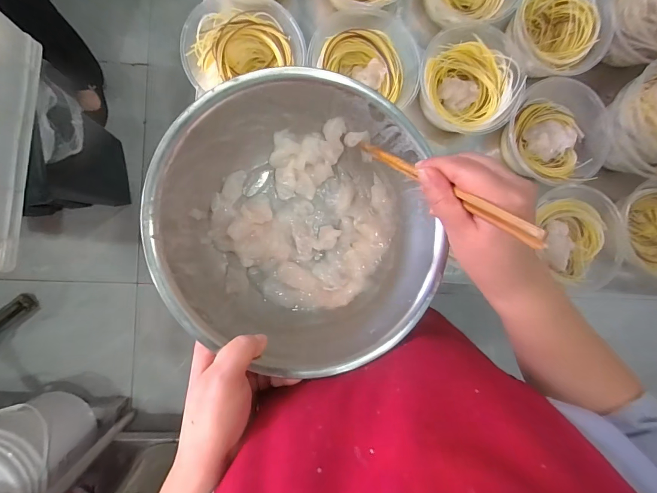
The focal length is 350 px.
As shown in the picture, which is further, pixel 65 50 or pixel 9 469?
pixel 65 50

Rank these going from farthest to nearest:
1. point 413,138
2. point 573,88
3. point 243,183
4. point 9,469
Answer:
point 9,469
point 573,88
point 243,183
point 413,138

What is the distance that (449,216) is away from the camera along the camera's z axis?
0.901 ft

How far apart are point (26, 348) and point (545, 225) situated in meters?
1.615

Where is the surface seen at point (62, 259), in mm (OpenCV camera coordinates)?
(-973, 47, 1285)

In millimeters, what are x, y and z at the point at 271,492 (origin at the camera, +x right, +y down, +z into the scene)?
(-38, 164, 234)

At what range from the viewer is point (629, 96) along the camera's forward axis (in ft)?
1.729

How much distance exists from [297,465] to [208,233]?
24.4cm

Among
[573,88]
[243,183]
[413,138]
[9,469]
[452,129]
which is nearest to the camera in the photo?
[413,138]

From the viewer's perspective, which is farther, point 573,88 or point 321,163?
point 573,88

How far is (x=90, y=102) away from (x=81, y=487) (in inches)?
50.17

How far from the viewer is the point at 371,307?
1.295 feet

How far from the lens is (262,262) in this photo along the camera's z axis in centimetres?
40.7

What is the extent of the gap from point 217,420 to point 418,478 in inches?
5.80

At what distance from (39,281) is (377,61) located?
1.378 m

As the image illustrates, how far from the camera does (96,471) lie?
118.6cm

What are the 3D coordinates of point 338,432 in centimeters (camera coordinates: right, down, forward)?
(0.7, 13.6, 25.8)

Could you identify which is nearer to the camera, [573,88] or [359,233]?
[359,233]

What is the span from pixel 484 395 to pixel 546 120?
514mm

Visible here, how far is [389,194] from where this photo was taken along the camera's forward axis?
16.29 inches

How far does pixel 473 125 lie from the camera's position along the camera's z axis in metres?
0.554

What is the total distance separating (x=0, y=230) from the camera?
0.684 meters

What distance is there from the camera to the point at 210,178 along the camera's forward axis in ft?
1.224
